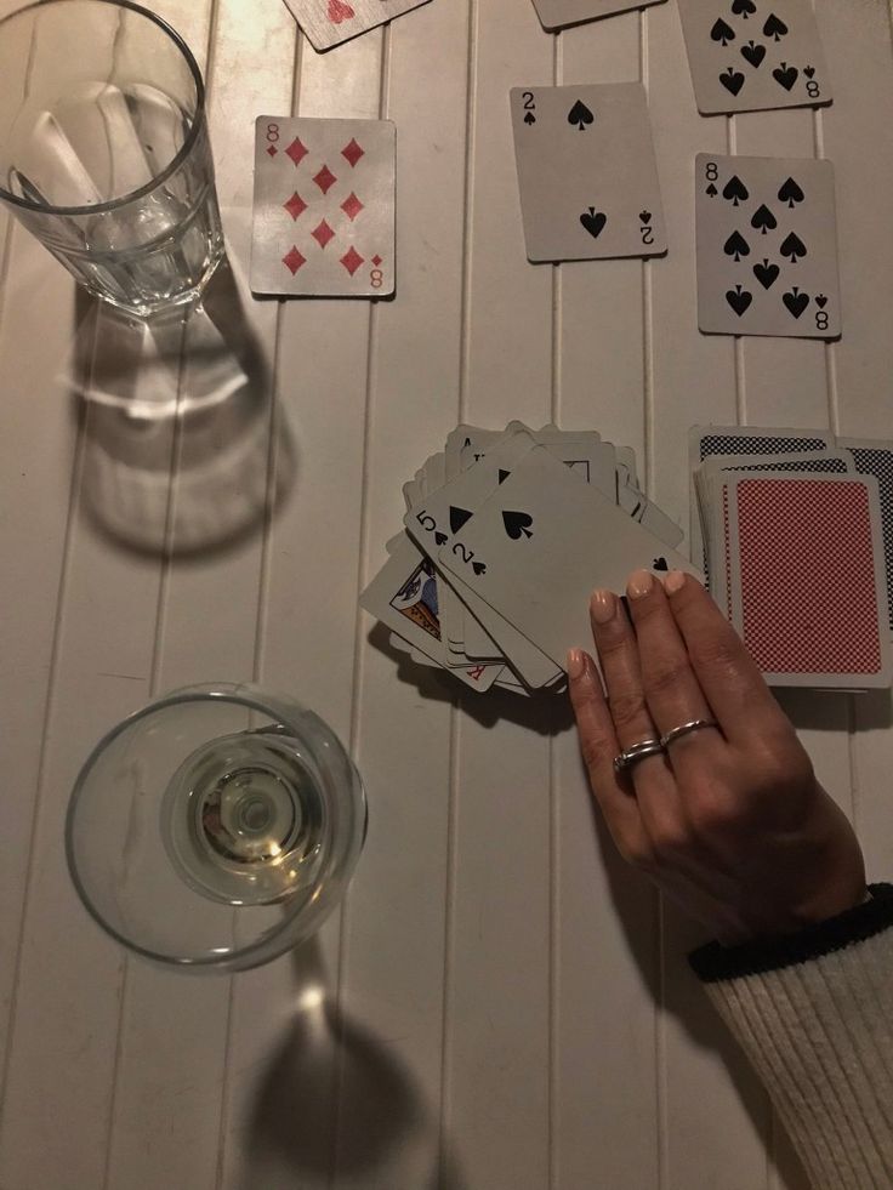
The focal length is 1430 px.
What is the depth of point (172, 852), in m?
0.449
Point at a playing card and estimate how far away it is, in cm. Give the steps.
Location: (550, 551)
Opposite edges: (441, 548), (690, 565)
Size in the image = sqrt((690 - 441)**2 + (565 - 548)**2) = 250 px
True size ~ 8.7 cm
Depth = focal length * true size / size in the image = 1430 * 8.7 / 250 = 49.8 cm
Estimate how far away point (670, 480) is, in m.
0.520
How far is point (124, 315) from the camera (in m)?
0.532
